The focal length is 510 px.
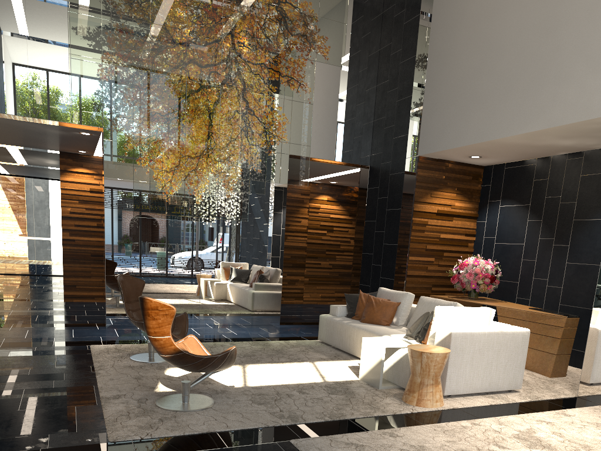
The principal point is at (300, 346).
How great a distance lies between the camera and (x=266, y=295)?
8.53m

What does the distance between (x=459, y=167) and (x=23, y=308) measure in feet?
25.2

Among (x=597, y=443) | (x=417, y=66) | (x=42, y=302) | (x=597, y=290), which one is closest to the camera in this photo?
(x=597, y=443)

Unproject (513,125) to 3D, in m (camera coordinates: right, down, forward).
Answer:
(2.52, -2.61, 5.97)

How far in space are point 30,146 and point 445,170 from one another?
23.7ft

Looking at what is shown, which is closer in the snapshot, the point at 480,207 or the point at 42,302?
the point at 480,207

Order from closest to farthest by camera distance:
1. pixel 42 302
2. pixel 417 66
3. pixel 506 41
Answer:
pixel 506 41 → pixel 417 66 → pixel 42 302

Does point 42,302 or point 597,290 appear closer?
point 597,290

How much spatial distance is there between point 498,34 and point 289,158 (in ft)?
9.84

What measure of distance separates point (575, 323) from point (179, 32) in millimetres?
6060

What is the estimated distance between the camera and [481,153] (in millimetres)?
7149

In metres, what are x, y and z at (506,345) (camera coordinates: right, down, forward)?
(2.07, -0.02, 5.08)

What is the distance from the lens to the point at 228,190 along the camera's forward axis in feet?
23.0

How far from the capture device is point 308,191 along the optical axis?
11560 millimetres

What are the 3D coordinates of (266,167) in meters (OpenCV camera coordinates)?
(-0.49, -2.53, 7.15)

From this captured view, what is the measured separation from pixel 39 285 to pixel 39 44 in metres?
7.19

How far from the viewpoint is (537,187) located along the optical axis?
284 inches

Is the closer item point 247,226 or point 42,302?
point 247,226

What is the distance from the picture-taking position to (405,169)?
25.9 ft

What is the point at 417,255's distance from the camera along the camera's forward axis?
7969mm

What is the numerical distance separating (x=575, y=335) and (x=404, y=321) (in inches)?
91.5

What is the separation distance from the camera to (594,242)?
6.45 metres

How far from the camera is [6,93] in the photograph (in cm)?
650
